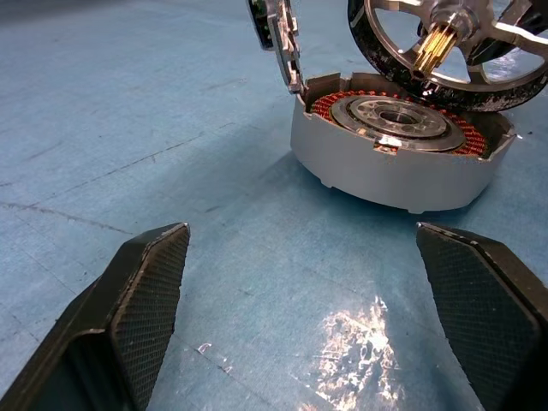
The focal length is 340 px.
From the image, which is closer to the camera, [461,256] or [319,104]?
[461,256]

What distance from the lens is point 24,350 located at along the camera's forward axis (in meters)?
0.10

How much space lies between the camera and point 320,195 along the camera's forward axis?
6.10 inches

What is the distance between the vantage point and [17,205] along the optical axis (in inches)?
5.75

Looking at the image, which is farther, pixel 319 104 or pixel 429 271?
pixel 319 104

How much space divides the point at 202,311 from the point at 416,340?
0.07 m

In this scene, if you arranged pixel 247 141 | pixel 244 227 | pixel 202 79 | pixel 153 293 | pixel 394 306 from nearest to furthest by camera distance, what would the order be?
pixel 153 293 → pixel 394 306 → pixel 244 227 → pixel 247 141 → pixel 202 79

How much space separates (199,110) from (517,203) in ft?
0.61

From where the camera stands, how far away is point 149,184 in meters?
0.16

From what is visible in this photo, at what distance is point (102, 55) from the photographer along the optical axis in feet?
0.98

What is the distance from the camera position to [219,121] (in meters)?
0.21

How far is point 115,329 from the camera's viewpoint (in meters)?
0.06

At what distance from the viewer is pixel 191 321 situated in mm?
106

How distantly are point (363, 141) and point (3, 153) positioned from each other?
0.607ft

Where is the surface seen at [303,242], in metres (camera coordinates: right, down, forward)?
(0.012, 0.015, 0.133)

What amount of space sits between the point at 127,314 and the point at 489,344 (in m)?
0.07

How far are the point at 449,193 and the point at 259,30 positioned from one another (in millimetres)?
95

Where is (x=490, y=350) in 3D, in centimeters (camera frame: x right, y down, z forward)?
(4.4, 3.0, 6.7)

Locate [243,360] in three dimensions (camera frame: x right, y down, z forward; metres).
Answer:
(-0.009, 0.045, 0.097)

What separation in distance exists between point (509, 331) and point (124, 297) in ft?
0.24

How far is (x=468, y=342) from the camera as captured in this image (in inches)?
2.94

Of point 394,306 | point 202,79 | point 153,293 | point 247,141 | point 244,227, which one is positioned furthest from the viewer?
point 202,79

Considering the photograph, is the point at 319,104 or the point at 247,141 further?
the point at 247,141
